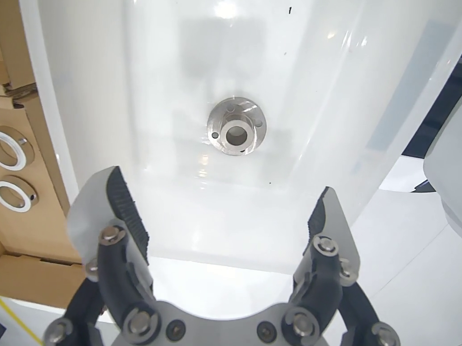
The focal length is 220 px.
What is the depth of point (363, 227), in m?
1.22
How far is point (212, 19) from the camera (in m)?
0.16
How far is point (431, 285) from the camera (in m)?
1.65
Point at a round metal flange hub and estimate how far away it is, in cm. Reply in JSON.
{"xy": [237, 123], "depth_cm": 18.2}
